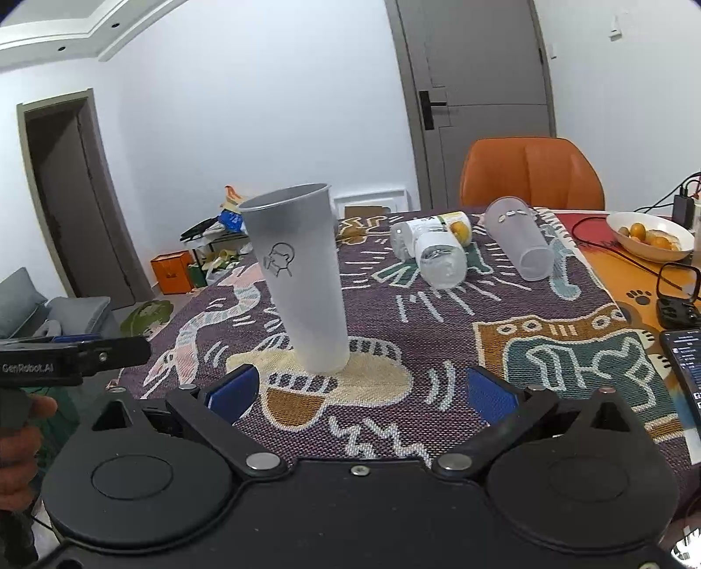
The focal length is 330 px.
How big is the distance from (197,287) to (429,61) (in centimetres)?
227.6

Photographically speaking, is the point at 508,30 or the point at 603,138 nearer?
the point at 603,138

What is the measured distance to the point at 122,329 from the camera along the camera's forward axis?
2.168 metres

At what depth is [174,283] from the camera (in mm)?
2475

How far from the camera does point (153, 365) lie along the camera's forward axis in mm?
388

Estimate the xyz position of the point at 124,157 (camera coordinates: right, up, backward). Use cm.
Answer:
(-199.1, 111.7, -207.4)

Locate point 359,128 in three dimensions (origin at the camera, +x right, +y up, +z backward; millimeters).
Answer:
(0, 957, -1778)

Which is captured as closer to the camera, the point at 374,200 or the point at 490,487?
the point at 490,487

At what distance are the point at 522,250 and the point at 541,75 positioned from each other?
68.32 inches

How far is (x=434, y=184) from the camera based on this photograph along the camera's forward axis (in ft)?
6.052

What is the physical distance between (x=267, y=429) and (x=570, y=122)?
1.861m

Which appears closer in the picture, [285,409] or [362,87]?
[285,409]

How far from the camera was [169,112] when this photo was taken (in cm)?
185.4

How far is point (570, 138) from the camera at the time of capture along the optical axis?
4.398 ft

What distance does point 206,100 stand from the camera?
179.4cm

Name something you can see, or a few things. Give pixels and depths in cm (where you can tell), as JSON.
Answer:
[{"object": "plastic bottle", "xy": [431, 247], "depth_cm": 42.0}, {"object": "orange chair", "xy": [529, 173], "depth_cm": 88.5}, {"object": "fruit bowl", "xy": [648, 236]}, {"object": "phone", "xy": [685, 377]}]

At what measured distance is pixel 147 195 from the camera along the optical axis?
7.300 feet

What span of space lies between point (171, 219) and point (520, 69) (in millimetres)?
2714
